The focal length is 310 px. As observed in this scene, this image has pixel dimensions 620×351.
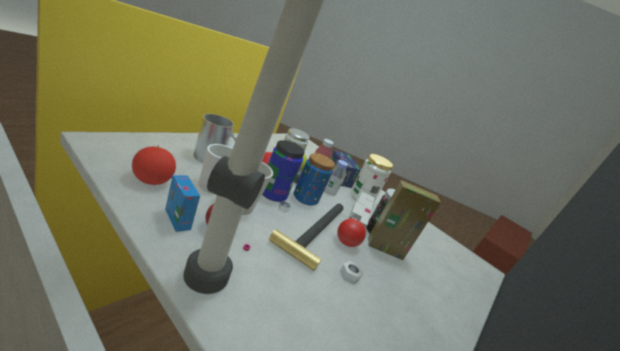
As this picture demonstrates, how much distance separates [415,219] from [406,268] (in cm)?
12.3

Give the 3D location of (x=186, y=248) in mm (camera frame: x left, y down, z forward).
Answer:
(212, 126, 538)

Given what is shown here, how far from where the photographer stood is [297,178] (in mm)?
887

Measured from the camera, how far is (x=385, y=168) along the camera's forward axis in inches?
35.76

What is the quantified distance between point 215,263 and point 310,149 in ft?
2.609

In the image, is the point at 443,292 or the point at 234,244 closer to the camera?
the point at 234,244

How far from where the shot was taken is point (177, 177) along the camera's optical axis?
571 millimetres

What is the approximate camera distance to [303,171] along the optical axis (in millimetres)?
806

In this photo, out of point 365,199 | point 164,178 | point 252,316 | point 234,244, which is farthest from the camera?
point 365,199

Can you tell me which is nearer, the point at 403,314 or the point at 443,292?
the point at 403,314

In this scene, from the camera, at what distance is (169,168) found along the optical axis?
634 millimetres

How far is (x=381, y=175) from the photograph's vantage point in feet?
2.999

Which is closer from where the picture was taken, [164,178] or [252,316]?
[252,316]

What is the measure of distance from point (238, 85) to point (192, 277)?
2.771ft

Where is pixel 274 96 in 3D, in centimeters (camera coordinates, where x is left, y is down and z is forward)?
(4.3, -9.5, 37.6)

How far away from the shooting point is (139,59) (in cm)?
86.4

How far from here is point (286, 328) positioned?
475 mm

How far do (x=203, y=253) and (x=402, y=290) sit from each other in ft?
1.395

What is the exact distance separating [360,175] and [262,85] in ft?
2.032

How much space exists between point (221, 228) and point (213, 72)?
76.6 centimetres

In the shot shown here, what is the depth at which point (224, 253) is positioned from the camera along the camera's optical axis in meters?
0.463

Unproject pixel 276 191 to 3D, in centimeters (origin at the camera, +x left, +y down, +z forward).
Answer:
(8.1, 4.0, 76.0)

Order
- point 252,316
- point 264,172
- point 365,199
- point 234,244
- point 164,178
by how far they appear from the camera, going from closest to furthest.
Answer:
point 252,316 < point 234,244 < point 164,178 < point 264,172 < point 365,199
